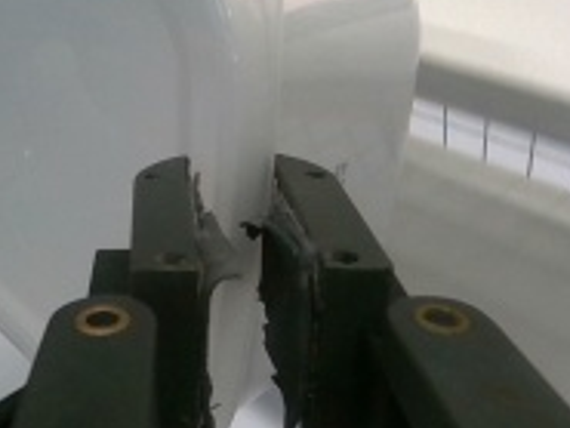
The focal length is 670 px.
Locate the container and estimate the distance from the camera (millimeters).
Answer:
(106, 84), 139 millimeters

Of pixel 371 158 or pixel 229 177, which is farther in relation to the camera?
pixel 371 158

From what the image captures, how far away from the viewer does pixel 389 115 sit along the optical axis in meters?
0.174

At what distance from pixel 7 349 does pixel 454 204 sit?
272mm

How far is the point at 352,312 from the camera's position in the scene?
0.261 feet

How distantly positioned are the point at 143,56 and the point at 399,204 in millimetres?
291

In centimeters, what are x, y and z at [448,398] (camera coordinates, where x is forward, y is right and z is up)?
(6.3, 1.4, -1.6)

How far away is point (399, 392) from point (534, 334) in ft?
0.931

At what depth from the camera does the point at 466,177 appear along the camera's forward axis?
0.406 metres

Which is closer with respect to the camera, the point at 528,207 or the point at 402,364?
the point at 402,364

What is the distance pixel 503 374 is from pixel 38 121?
0.432 feet

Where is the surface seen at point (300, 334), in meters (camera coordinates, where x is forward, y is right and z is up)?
(0.083, 0.001, -0.014)

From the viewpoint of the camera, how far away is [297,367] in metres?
0.085

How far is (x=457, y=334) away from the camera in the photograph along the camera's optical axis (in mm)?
73

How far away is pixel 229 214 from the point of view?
10.8 cm

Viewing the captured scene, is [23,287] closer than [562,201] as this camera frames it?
Yes

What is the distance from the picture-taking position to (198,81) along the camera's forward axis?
109mm

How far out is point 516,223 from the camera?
0.379 m
